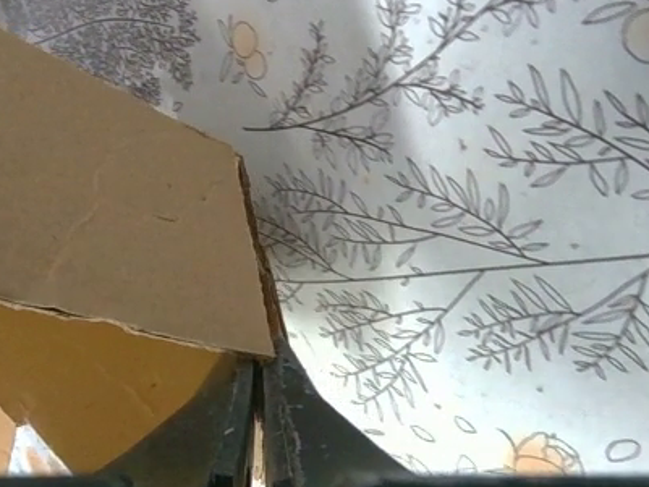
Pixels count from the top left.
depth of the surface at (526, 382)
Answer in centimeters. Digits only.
16.4
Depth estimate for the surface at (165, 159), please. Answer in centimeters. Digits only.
15.2
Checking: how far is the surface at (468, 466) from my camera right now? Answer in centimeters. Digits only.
18.5
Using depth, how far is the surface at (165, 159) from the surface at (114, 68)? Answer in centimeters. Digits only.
10.7
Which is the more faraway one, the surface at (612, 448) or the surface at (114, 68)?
surface at (114, 68)
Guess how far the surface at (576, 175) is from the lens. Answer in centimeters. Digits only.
14.1
